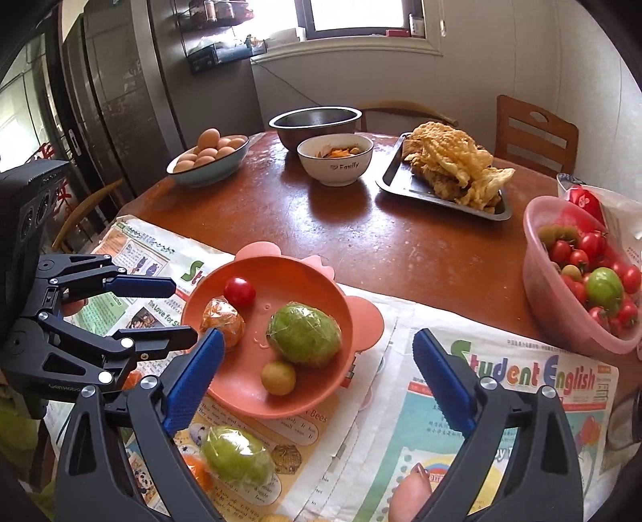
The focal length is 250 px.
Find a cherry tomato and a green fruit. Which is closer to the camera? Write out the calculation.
Cherry tomato: pixel (239, 292), depth ≈ 21.2 cm
Green fruit: pixel (299, 332), depth ≈ 16.1 cm
Compare the depths: 16.1 < 21.2
Closer to the camera: green fruit
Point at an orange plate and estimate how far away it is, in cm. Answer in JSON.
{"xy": [281, 280], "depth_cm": 23.0}
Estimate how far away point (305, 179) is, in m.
0.39
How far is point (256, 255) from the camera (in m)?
0.24
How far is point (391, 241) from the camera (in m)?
0.27
